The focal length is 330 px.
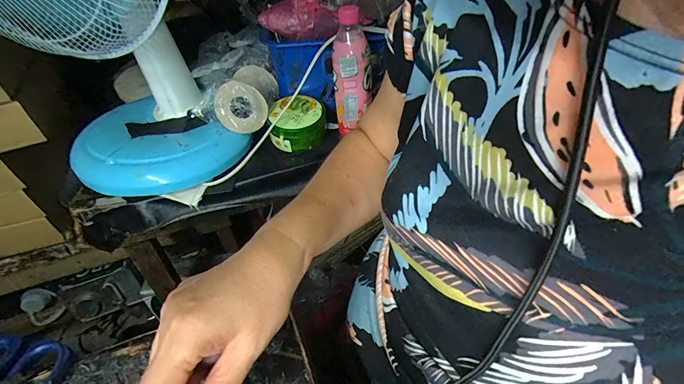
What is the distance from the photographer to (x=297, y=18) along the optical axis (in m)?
0.563

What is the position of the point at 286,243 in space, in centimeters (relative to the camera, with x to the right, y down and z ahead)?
(-3.9, 3.6, 22.9)

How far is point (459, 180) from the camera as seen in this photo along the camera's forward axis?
0.190 meters

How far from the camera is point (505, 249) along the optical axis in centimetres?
17.4

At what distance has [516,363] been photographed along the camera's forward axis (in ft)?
0.570

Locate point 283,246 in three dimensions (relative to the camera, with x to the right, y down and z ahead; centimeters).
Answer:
(-4.0, 3.8, 22.7)

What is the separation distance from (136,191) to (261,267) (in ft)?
1.253

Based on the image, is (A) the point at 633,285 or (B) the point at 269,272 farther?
(B) the point at 269,272

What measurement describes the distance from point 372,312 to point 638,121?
0.799 ft

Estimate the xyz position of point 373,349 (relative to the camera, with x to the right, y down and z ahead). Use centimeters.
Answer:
(2.8, 13.8, 28.7)

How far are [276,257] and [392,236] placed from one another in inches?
3.25

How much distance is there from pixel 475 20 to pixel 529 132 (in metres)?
0.070

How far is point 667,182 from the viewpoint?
4.61 inches

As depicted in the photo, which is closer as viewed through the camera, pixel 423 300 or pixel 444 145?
pixel 444 145

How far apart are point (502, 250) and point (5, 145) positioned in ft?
2.802

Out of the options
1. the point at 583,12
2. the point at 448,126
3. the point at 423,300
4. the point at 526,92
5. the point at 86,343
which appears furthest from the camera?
the point at 86,343

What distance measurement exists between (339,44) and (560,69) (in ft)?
1.295

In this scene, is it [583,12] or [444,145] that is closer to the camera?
[583,12]

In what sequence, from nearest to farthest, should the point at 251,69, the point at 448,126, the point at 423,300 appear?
the point at 448,126 < the point at 423,300 < the point at 251,69

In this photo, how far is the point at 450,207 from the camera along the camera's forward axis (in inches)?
7.60

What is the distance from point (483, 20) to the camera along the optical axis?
179 millimetres

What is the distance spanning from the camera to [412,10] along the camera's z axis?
0.744 ft

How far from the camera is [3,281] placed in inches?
27.73
